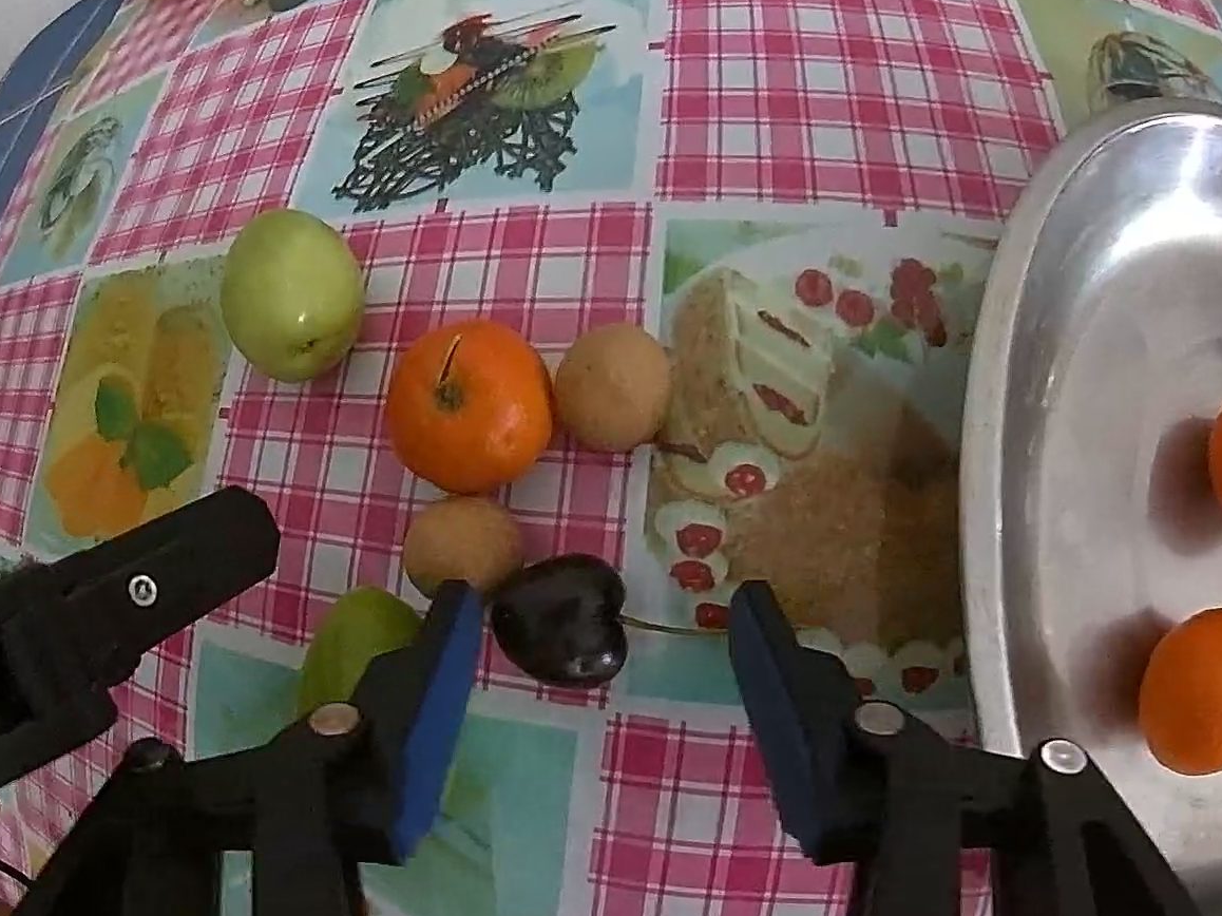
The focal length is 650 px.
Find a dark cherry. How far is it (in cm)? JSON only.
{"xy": [557, 627], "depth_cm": 12.2}
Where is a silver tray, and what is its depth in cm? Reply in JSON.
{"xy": [1126, 298], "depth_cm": 12.6}
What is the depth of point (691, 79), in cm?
17.2
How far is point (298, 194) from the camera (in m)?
0.193
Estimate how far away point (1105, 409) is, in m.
0.123
